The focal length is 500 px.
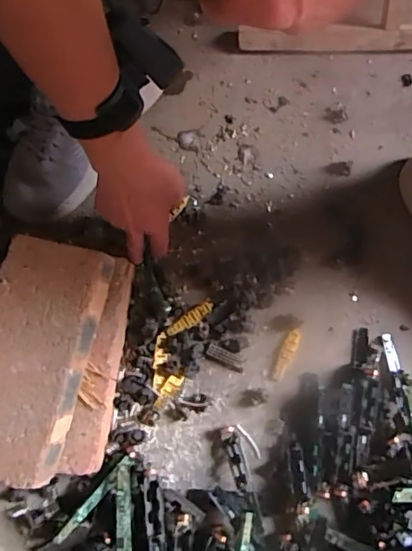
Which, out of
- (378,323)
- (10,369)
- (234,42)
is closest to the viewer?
(10,369)

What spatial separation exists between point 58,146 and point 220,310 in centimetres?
26.2

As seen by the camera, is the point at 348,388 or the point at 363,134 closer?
the point at 348,388

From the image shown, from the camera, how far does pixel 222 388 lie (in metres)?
0.592

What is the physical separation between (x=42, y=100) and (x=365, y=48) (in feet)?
1.384

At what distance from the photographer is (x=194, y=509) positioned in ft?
1.851

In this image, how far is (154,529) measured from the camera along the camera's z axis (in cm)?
54.9

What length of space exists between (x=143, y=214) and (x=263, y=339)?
199 mm

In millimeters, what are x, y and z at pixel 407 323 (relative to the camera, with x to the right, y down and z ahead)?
(236, 54, 577)

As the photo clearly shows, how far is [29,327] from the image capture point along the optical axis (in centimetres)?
53.2

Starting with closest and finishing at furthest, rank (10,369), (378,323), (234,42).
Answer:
1. (10,369)
2. (378,323)
3. (234,42)

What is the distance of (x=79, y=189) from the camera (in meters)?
0.626

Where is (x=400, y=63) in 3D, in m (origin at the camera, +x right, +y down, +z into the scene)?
(0.265, -0.288, 0.631)

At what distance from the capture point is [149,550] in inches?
21.36

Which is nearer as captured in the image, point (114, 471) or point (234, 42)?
point (114, 471)

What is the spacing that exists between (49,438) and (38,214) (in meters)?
0.248

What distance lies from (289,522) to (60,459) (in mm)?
244

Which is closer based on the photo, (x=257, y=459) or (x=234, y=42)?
(x=257, y=459)

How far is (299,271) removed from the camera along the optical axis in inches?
23.50

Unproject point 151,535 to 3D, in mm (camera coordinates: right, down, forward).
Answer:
(-50, 251, 546)

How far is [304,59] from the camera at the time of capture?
2.111ft

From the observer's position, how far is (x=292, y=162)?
2.042ft

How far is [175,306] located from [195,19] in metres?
0.389
